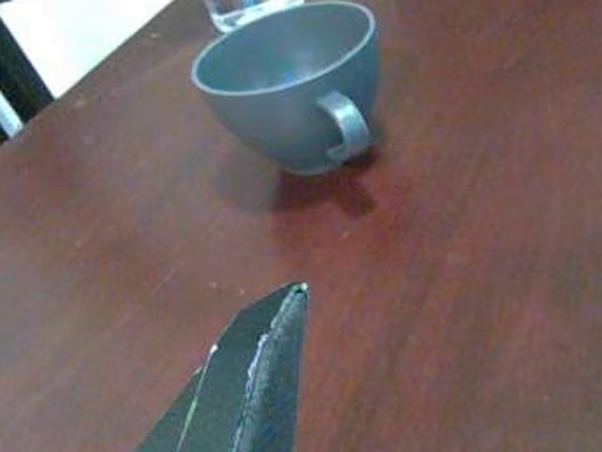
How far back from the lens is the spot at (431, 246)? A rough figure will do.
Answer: The camera depth at the spot at (431, 246) is 0.30 metres.
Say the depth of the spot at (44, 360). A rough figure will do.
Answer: The distance between the camera and the spot at (44, 360) comes out to 0.34 metres.
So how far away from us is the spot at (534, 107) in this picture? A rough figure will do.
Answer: In camera coordinates, the spot at (534, 107) has a depth of 0.36 metres.
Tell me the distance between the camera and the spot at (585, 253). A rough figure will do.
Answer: The distance between the lens and the spot at (585, 253) is 0.27 metres.
